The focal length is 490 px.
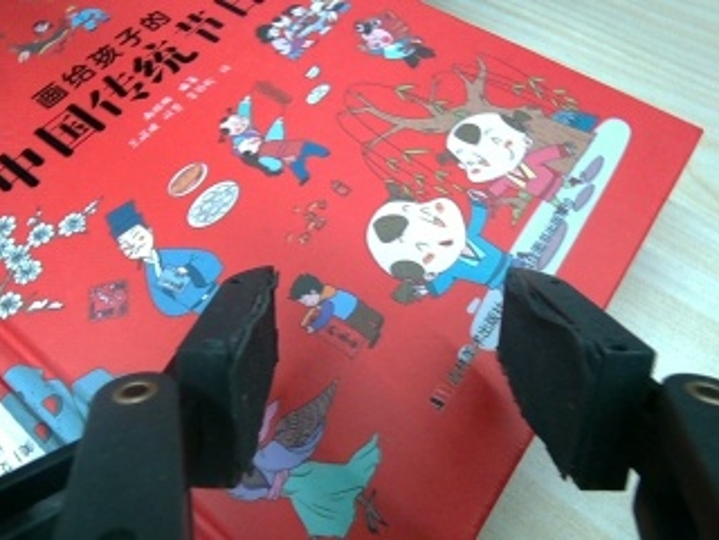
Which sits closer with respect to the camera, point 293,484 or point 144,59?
point 293,484

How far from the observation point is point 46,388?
0.364ft

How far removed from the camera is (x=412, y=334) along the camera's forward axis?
118mm

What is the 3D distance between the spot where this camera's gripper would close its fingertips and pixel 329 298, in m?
0.02

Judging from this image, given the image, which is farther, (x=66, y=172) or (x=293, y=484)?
(x=66, y=172)

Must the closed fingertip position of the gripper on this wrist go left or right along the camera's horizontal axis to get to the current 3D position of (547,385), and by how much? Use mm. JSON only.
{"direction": "right", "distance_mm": 25}

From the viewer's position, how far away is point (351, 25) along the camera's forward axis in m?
0.17

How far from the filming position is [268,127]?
147 mm

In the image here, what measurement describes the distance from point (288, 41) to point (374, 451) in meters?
0.13

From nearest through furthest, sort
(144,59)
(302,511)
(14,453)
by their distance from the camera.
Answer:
(302,511) < (14,453) < (144,59)

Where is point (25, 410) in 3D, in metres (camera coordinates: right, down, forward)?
(-0.079, 0.033, 0.112)

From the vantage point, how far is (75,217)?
132 mm

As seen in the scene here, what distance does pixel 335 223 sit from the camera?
13.1 centimetres

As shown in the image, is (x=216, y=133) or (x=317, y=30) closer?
(x=216, y=133)

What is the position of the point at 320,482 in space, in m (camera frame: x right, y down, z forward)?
(-0.008, 0.045, 0.103)

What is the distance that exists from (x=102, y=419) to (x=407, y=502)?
0.07 m

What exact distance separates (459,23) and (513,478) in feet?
0.48

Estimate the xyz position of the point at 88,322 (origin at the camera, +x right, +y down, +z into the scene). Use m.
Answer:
(-0.067, 0.013, 0.118)

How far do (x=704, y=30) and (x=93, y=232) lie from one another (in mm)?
279

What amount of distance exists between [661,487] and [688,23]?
0.26 metres

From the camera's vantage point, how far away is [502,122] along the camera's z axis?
14.9 cm

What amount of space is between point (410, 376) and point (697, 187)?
15.0 cm

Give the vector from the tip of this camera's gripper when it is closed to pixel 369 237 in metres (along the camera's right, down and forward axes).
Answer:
(-0.003, -0.015, 0.017)

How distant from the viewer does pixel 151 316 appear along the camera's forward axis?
0.12 meters

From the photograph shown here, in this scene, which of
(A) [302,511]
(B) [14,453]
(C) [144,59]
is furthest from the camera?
(C) [144,59]

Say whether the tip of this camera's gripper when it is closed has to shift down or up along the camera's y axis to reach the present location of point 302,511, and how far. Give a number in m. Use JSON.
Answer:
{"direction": "down", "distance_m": 0.044}

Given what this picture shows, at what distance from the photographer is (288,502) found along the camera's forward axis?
3.97 inches
